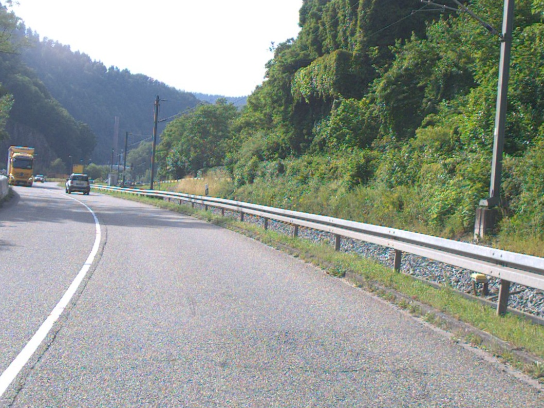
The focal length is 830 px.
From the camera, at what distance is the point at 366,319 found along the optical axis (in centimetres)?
950

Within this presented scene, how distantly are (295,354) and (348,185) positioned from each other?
29.9 metres

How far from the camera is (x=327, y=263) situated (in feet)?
50.1

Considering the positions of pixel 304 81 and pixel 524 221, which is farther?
pixel 304 81

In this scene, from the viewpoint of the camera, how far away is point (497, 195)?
78.6 feet

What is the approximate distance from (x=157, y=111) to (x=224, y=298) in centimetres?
5480

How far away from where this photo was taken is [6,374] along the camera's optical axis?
632 centimetres

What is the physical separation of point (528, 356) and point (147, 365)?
328 centimetres

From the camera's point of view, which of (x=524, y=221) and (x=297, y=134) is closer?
(x=524, y=221)

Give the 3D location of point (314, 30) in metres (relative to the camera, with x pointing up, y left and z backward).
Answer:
(11.74, -3.01, -58.95)

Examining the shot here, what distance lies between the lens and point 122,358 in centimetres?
710

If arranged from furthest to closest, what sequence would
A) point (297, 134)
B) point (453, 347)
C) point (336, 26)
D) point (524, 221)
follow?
point (297, 134), point (336, 26), point (524, 221), point (453, 347)

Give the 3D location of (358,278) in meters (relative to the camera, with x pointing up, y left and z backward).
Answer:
(-1.10, -1.33, -13.03)

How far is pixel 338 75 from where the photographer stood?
50222mm

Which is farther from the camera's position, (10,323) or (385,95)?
(385,95)

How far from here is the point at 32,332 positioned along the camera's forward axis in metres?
8.01

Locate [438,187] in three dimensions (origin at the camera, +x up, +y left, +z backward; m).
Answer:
(0.54, -5.52, -28.11)

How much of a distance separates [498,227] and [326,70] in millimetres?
29486

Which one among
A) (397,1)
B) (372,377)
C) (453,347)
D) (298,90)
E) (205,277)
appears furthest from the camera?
(298,90)

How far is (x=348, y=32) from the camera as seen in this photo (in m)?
52.4

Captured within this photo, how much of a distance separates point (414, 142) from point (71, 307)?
26258mm

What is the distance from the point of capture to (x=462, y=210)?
25.7 meters

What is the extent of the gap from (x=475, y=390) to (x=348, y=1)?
4762 centimetres
